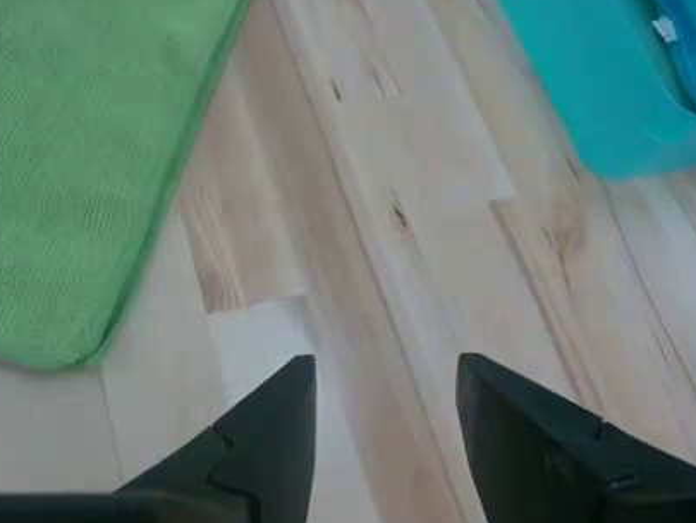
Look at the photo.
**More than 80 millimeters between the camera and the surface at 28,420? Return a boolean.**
True

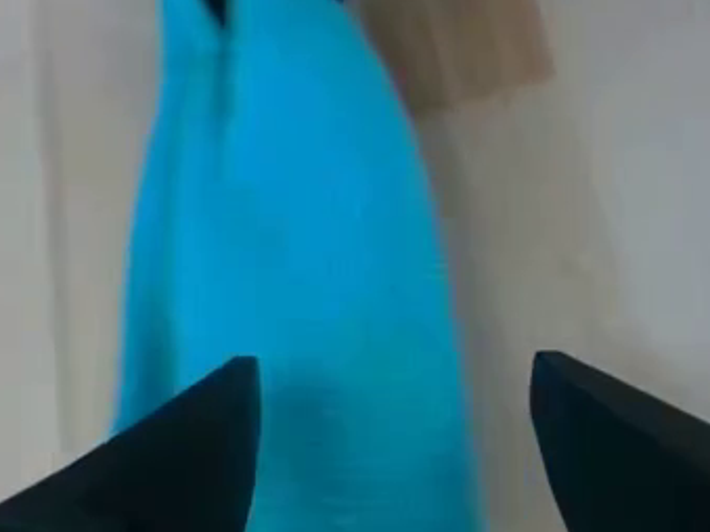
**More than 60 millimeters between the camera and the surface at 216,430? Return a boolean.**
True

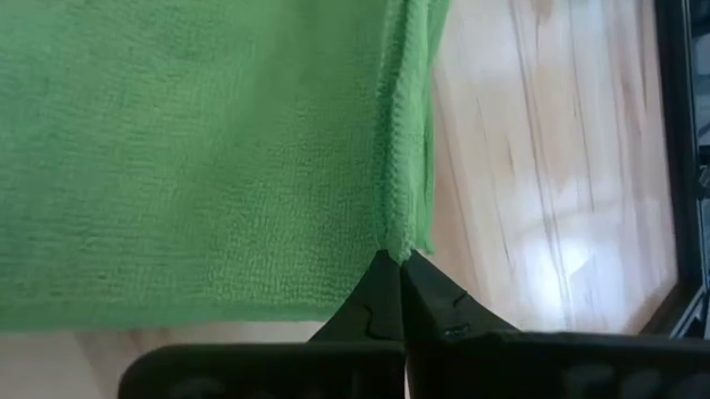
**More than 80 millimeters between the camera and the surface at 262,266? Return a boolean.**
True

